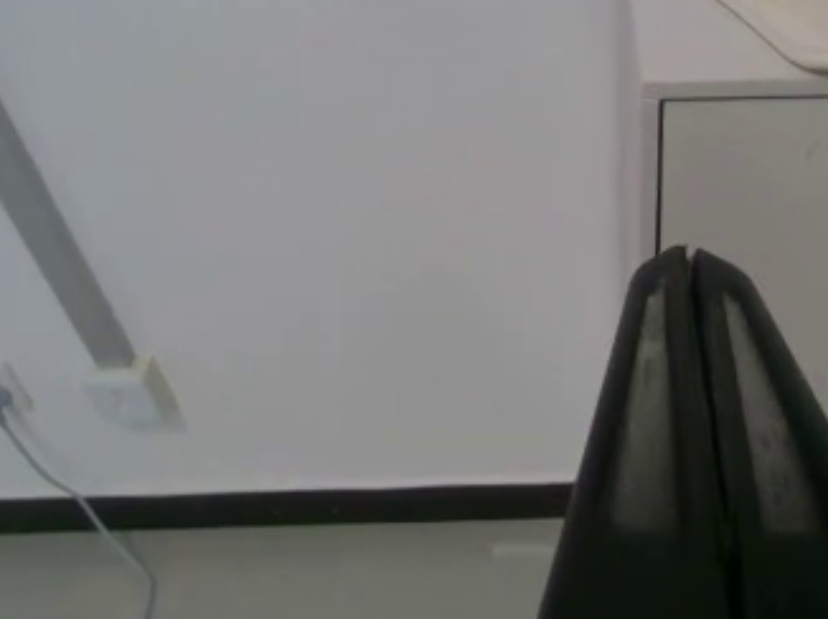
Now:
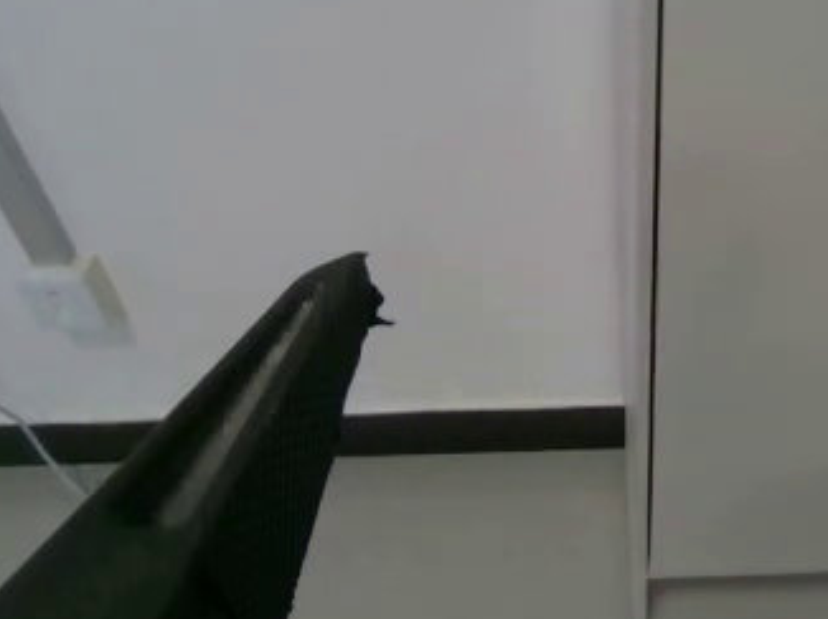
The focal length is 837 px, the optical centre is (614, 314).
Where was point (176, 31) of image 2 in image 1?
[232, 181]
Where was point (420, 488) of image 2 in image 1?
[440, 554]
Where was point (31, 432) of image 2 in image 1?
[86, 503]
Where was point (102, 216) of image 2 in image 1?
[160, 328]
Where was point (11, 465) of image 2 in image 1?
[60, 531]
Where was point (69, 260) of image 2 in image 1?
[130, 362]
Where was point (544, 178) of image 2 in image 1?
[555, 295]
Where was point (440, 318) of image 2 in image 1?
[460, 408]
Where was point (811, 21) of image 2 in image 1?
[781, 256]
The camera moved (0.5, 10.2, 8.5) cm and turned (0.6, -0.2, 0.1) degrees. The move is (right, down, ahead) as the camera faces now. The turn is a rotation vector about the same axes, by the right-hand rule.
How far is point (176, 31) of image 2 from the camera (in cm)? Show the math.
Same point in image 1: (232, 181)
Lens distortion: small
Without the rotation = (232, 181) rotated by (-0.6, 0.2, -0.1) degrees = (236, 191)
Parallax in y = 191 - 31 = 160 px
Pixels from centre = 191 - 314 = -123 px
Depth = (focal length * move down - pixels from centre * move ahead) / parallax = (837 * 10.2 - (-123) * 8.5) / 160 = (8537.4 - (-1045.5)) / 160 = 9582.9 / 160 = 59.9 cm
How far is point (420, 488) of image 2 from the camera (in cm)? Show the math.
Same point in image 1: (440, 554)
Lens distortion: small
Without the rotation = (440, 554) rotated by (-0.6, 0.2, -0.1) degrees = (443, 564)
Parallax in y = 564 - 488 = 76 px
Pixels from centre = 564 - 314 = 250 px
Depth = (focal length * move down - pixels from centre * move ahead) / parallax = (837 * 10.2 - 250 * 8.5) / 76 = (8537.4 - 2125) / 76 = 6412.4 / 76 = 84.4 cm
